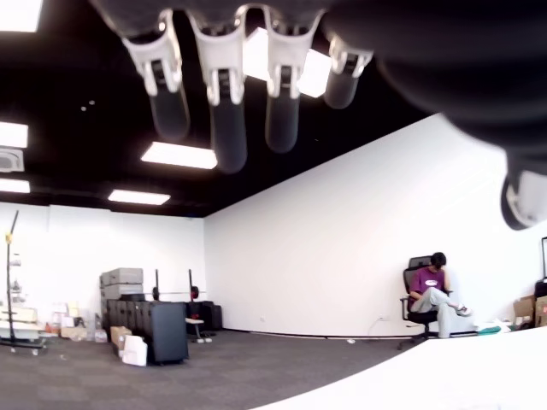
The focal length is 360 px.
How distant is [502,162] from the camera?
3.191 meters

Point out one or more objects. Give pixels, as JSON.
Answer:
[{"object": "seated person", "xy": [432, 290]}]
